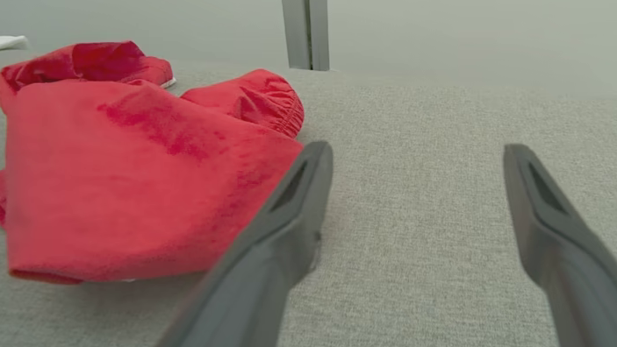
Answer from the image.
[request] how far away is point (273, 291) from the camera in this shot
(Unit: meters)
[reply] 0.080 m.
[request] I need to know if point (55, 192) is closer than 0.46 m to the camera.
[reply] Yes.
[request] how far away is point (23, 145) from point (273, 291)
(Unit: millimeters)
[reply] 240 mm.
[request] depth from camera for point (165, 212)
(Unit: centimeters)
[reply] 22.7 cm.
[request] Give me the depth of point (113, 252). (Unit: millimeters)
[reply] 209 mm.
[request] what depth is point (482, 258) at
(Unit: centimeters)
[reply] 24.7 cm.
